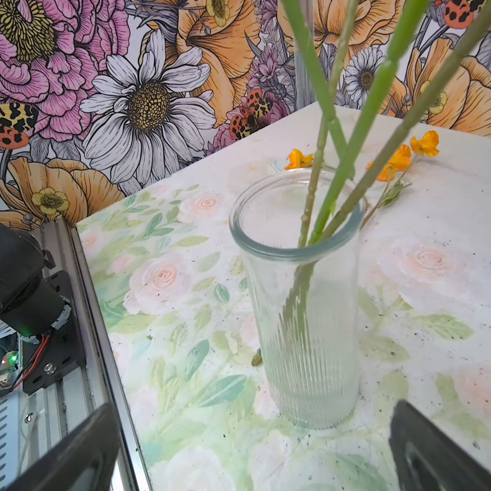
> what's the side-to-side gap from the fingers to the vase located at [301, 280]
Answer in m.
Right by 0.025 m.
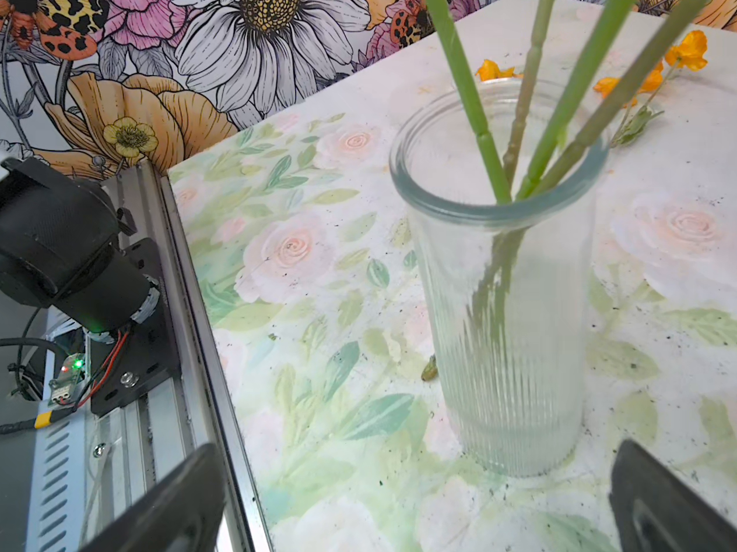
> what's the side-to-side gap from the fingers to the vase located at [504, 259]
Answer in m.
Right by 0.028 m.
